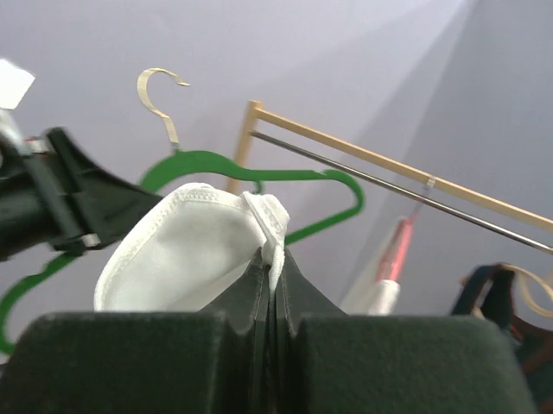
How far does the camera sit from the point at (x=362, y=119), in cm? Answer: 75.5 cm
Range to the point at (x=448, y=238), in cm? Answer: 75.7 cm
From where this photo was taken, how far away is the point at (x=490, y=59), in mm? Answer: 704 mm
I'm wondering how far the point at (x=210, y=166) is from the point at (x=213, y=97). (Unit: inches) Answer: 11.9 in
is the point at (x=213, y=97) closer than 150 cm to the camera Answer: yes
